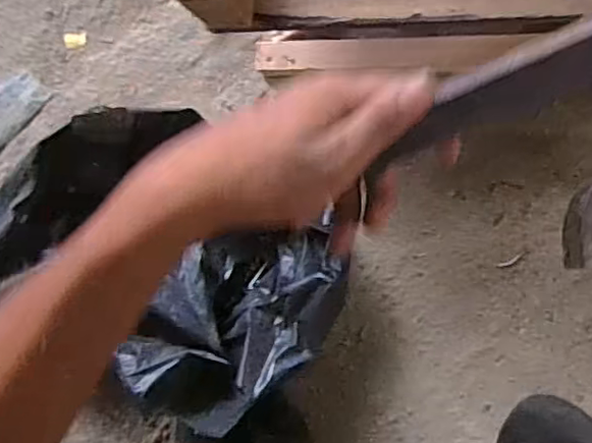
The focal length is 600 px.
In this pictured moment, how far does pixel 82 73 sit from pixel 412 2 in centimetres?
37.6

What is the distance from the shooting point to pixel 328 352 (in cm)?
55.6

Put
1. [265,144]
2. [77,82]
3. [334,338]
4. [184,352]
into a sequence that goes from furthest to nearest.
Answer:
[77,82]
[334,338]
[184,352]
[265,144]

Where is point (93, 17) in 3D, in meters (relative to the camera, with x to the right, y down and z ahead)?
(-0.201, -0.207, 0.636)

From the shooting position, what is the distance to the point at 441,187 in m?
0.542

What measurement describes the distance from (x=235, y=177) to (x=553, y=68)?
0.372m

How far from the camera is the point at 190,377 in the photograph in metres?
0.497

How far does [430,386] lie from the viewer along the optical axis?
1.769 ft

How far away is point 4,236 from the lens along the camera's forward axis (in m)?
0.521

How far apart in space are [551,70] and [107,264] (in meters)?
0.419

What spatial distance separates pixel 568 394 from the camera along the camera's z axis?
0.511 meters

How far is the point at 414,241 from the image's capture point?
1.792 feet

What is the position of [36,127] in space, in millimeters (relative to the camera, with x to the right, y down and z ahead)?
(-251, -93, 626)

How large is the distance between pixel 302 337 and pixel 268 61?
232 millimetres

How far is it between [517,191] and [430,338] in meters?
0.155

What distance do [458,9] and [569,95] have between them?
0.656 feet

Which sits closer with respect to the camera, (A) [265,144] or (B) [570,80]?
(A) [265,144]

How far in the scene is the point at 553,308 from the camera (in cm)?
51.9

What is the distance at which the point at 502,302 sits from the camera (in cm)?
52.8

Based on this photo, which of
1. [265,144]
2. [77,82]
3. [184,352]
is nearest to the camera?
[265,144]

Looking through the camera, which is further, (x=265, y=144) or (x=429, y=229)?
(x=429, y=229)

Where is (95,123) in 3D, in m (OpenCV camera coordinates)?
(-0.159, -0.080, 0.510)

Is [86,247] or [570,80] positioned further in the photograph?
[570,80]
